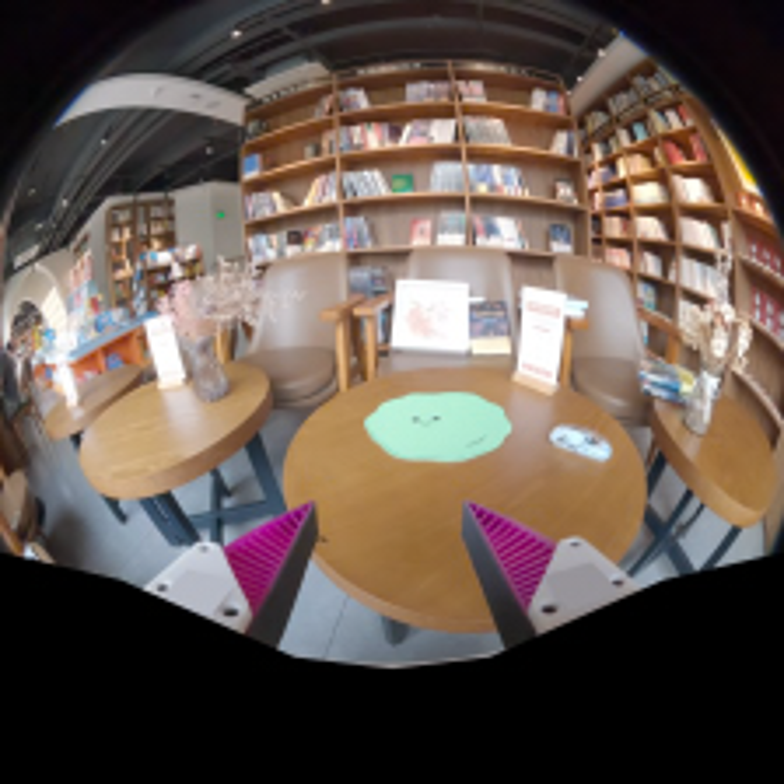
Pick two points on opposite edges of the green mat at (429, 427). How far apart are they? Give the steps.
Real size ≈ 25.0 cm
Edges: (365, 427), (509, 427)
Apparent size = 509 - 365 = 144 px
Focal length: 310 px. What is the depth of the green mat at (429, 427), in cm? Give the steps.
Depth = focal length · real size / apparent size = 310 · 25.0 / 144 = 53.8 cm
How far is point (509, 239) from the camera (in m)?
1.780
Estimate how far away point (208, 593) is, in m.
0.064
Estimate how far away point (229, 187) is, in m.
4.564
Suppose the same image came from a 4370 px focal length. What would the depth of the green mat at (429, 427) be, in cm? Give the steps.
Depth = focal length · real size / apparent size = 4370 · 25.0 / 144 = 758.7 cm
